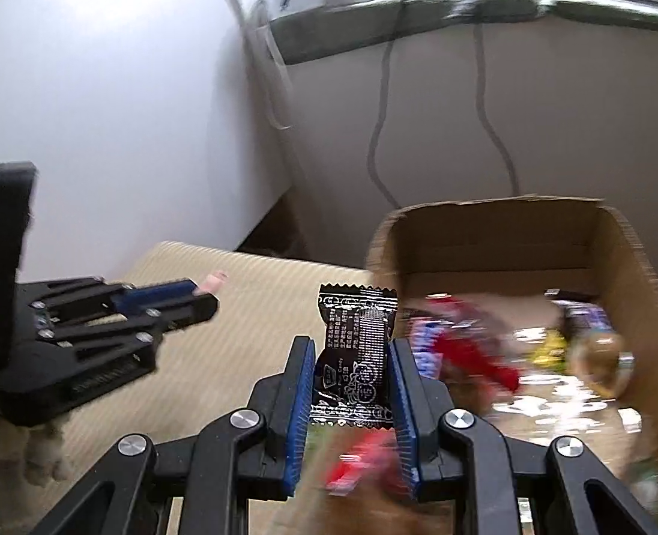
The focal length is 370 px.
Query: Quick one: depth of the spot at (496, 146) in cm? Digits only.
Result: 47.5
Query: distance camera the spot at (628, 382)
Measure in cm. Digits only.
Result: 16.2
Query: Quick one: depth of the spot at (80, 431) in cm? Digits only.
Result: 25.1
Query: How far is the spot at (342, 527) from where the picture was taken in cm? Digits only.
Result: 14.9
